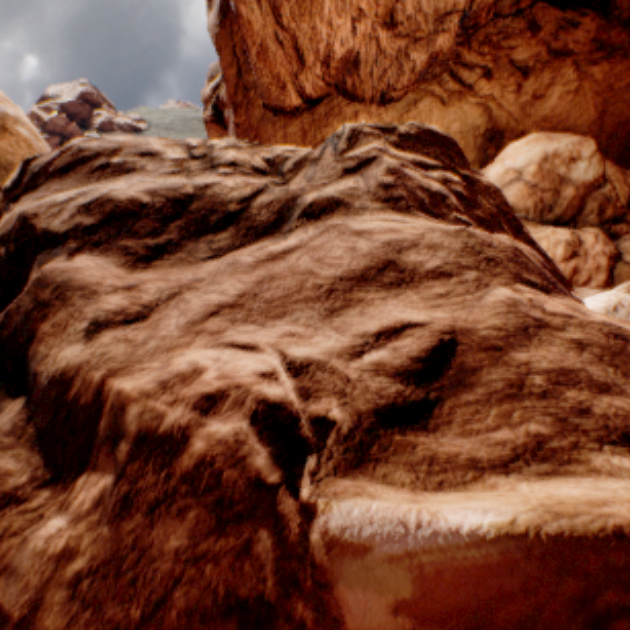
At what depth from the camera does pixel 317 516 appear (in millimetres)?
5464

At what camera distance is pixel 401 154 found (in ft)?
47.4

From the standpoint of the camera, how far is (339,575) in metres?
5.21

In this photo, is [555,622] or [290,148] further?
[290,148]

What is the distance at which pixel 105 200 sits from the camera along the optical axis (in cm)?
1190

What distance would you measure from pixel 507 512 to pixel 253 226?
796cm

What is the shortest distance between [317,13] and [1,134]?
13824 mm

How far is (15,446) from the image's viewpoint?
8.42 meters

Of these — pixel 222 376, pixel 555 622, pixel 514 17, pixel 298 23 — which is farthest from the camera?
pixel 514 17

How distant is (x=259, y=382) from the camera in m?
6.63

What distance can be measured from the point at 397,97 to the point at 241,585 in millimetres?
28737

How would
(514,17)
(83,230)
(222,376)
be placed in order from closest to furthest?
1. (222,376)
2. (83,230)
3. (514,17)

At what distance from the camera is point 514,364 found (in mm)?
7038

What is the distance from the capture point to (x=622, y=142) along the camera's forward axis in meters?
34.9

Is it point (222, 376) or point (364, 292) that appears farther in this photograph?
point (364, 292)

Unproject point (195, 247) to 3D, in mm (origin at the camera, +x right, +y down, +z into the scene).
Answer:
(-2056, -1133, 11429)

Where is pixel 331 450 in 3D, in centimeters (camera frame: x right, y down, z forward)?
(15, 125, 593)

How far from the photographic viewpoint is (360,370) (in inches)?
268

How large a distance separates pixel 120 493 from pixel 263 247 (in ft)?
17.4

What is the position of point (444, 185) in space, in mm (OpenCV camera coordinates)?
(2679, -2639, 13867)

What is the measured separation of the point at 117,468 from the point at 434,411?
11.2 feet

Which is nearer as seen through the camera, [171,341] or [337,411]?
[337,411]

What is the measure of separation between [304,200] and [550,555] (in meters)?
8.46
